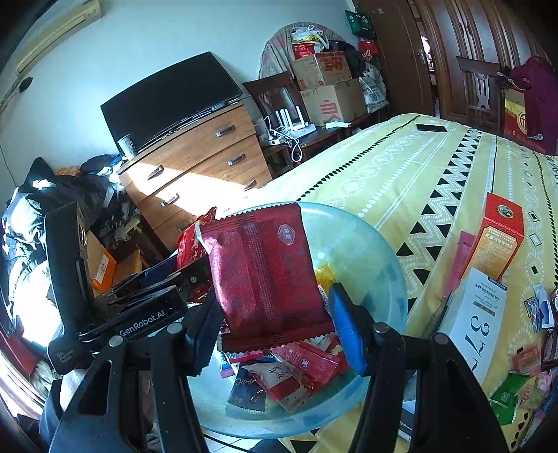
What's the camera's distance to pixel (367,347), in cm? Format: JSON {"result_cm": 6.4}
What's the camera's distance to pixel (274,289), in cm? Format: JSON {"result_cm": 10.3}
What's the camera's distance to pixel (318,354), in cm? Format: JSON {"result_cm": 19.1}
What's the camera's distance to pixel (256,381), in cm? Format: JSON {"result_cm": 18.3}
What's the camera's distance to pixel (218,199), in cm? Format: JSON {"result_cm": 114.6}
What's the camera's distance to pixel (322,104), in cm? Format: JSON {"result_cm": 134.0}
